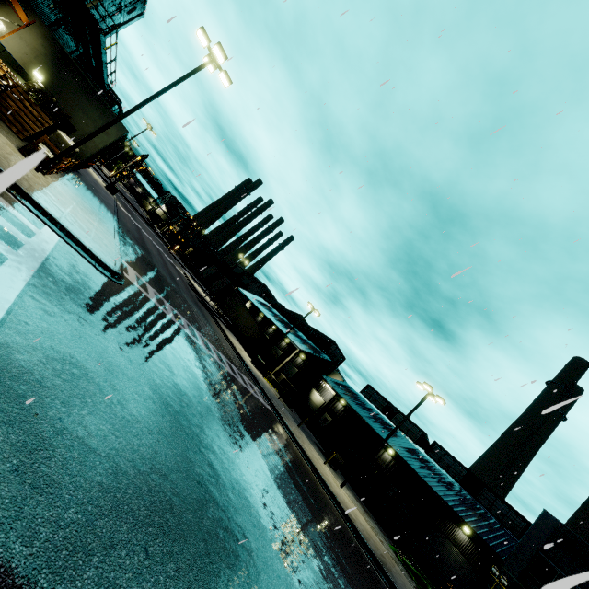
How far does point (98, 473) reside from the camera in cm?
414

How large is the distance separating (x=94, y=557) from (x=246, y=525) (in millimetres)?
4174

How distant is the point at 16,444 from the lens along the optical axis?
345 centimetres

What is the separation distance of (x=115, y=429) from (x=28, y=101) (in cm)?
2005

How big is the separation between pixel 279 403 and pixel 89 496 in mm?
24834

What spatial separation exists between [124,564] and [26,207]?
1060 centimetres

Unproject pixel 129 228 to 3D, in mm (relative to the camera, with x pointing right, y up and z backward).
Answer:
(-16968, 6759, -30250)

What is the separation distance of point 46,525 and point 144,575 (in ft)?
4.52

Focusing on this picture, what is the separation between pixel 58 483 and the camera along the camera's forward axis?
3.53m

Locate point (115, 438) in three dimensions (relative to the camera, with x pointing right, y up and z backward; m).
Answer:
(-3.03, -2.44, -4.99)

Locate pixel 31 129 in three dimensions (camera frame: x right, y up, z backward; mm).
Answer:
(-15265, 9597, -17109)

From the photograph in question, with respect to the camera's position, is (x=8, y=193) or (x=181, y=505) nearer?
(x=181, y=505)

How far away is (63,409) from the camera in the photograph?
4469 mm

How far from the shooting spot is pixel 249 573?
5.41 metres

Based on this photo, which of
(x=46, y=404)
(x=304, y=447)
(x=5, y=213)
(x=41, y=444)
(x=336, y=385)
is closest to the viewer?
(x=41, y=444)

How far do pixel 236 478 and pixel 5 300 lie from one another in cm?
660

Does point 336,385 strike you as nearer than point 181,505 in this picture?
No

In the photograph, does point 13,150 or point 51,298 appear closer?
point 51,298

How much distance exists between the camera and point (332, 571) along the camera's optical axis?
8938 millimetres

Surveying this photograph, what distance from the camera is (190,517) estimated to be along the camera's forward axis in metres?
5.16

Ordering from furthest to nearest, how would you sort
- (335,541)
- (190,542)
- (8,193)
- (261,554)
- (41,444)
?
(335,541), (8,193), (261,554), (190,542), (41,444)

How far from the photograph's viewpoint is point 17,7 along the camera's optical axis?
46.8 feet

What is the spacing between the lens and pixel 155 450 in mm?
5734
